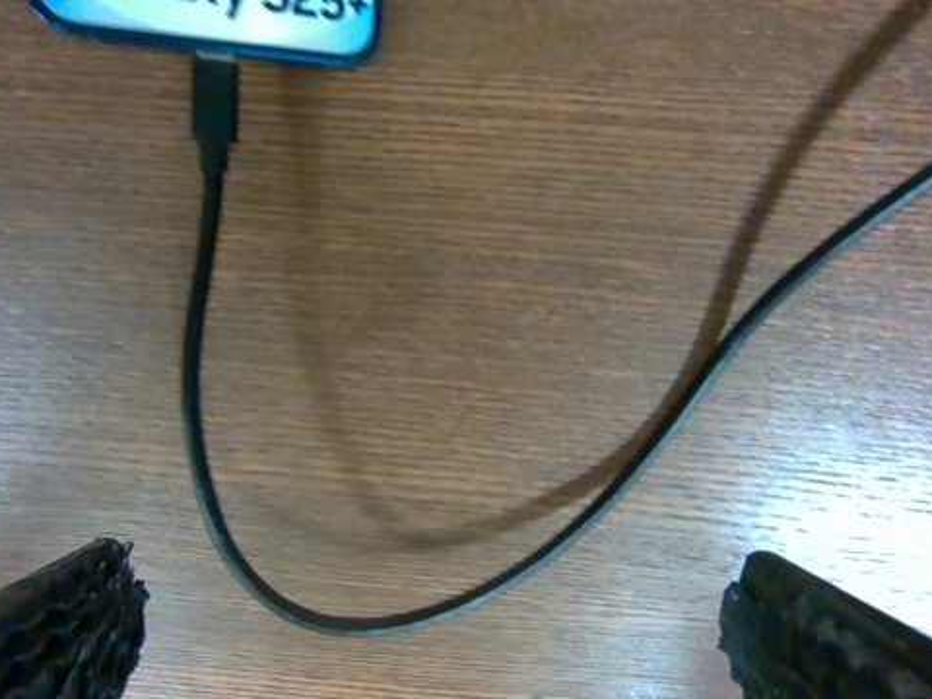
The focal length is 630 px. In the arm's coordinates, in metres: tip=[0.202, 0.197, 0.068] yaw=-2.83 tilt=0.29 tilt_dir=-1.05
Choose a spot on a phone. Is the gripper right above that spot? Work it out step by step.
Phone: at (321, 32)
Going straight down, the gripper lands at: (458, 432)
Gap right in the image ≈ -0.032 m
Gap up in the image ≈ 0.100 m
Image right, in the arm's axes = (cos(yaw), sin(yaw)) = (cos(-2.83), sin(-2.83)) = (-0.952, -0.307)
Image up, in the arm's axes = (-sin(yaw), cos(yaw)) = (0.307, -0.952)
Move = gap right · image right + gap up · image up = -0.032 · (-0.952, -0.307) + 0.100 · (0.307, -0.952) = (0.061, -0.085) m
Goal = tip + move = (0.202, 0.197) + (0.061, -0.085) = (0.263, 0.112) m
Distance to move = √(0.061² + (-0.085)²) = 0.105 m
Lined up (within 0.02 m)? 0.105 ≥ 0.02, so no
